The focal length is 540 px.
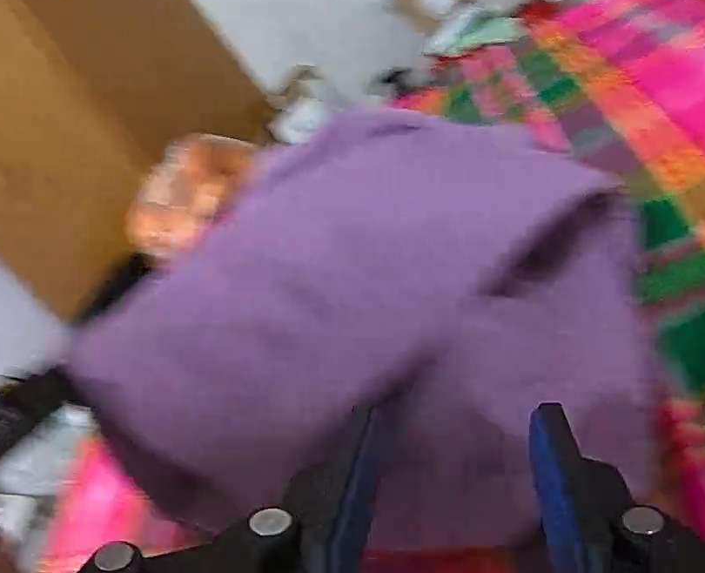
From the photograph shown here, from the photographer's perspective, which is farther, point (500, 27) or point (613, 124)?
point (500, 27)

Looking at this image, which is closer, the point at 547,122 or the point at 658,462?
the point at 658,462

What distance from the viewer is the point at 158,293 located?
216 mm

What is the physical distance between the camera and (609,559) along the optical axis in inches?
2.60

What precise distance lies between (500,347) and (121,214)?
4.022ft

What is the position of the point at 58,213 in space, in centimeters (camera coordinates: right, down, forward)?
(-78.9, -18.3, 125.6)

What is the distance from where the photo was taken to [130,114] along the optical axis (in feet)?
3.58

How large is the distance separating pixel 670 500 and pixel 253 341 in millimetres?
150

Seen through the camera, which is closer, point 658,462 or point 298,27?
point 658,462

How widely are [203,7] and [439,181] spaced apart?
1.49m

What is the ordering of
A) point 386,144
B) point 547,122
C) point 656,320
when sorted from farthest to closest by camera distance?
point 547,122 → point 386,144 → point 656,320

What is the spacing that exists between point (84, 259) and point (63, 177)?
0.892ft

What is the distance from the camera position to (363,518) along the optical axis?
0.09 meters

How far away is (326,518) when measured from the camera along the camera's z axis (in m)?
0.08

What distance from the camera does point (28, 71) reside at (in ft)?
3.18

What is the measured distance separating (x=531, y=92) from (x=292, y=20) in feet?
3.89

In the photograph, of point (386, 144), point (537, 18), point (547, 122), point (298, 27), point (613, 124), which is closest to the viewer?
point (386, 144)

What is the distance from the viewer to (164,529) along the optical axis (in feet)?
1.04

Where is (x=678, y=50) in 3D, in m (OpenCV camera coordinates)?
(0.225, -0.171, 0.302)

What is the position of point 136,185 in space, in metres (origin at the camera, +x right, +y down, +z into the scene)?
(-0.501, -0.224, 1.138)

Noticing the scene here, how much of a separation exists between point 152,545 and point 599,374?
302 mm

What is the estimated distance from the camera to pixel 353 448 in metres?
0.10

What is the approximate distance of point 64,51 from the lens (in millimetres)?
962
